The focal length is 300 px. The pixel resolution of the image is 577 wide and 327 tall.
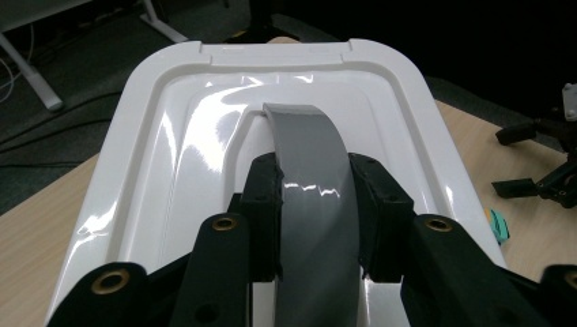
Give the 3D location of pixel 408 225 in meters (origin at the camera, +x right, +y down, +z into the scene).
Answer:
(0.031, 0.016, 0.077)

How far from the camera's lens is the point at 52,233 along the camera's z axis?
0.357 metres

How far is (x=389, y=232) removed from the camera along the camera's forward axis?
0.078 m

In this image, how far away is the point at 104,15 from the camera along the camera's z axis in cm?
200.5

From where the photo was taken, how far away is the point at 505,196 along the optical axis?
0.361 metres

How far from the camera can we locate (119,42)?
1.844m

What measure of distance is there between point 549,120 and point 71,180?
636mm

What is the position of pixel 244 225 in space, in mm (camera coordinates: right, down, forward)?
(-11, 15, 72)

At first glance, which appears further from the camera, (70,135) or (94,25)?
(94,25)

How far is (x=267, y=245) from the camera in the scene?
79mm

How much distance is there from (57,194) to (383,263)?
1.503 ft

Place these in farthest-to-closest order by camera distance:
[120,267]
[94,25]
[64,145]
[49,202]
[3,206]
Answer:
[94,25], [64,145], [3,206], [49,202], [120,267]

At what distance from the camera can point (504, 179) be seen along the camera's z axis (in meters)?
0.383

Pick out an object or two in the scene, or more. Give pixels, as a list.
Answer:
- lid (177, 136)
- handle (309, 149)

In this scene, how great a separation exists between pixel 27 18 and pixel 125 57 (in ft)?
1.451

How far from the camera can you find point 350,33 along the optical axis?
4.552ft

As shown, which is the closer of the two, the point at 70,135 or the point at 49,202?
the point at 49,202

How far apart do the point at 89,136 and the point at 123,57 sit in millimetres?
637
